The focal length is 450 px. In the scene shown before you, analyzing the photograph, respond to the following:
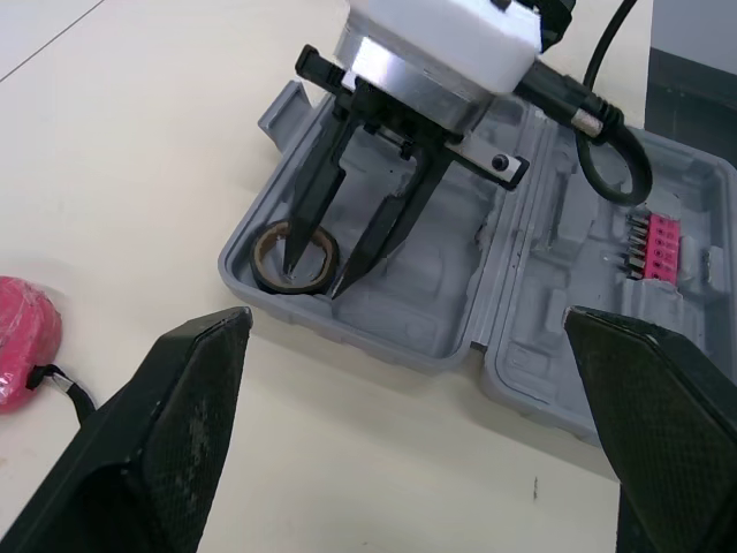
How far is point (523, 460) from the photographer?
19.9 cm

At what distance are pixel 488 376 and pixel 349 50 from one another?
14.0 centimetres

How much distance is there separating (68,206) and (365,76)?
0.193 metres

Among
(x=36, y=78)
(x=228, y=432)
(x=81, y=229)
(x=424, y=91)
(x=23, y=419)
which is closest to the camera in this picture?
(x=228, y=432)

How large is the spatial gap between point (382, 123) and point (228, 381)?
0.118 m

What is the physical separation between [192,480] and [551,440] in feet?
0.587

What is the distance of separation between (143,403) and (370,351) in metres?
0.144

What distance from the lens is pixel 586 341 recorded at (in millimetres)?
92

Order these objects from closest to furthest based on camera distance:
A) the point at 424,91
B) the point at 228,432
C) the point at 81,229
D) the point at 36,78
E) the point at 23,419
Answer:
the point at 228,432 < the point at 424,91 < the point at 23,419 < the point at 81,229 < the point at 36,78

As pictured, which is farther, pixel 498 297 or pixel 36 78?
pixel 36 78

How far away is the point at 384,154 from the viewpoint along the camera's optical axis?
261mm

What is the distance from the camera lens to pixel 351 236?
0.230 m

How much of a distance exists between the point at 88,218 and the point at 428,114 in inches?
7.65

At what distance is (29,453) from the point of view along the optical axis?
17.5cm

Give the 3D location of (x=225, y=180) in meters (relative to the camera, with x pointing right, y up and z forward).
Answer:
(-0.082, 0.054, 0.250)

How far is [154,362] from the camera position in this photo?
6.9 centimetres

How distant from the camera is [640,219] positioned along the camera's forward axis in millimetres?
254

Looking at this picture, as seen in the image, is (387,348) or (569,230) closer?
(387,348)

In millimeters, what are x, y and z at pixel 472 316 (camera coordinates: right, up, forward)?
(46, -18, 208)

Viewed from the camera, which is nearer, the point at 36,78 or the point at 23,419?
the point at 23,419

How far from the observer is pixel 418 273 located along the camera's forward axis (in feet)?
0.748

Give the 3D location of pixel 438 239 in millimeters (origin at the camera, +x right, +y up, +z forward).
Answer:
(35, 20, 240)

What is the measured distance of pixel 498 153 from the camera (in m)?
0.166
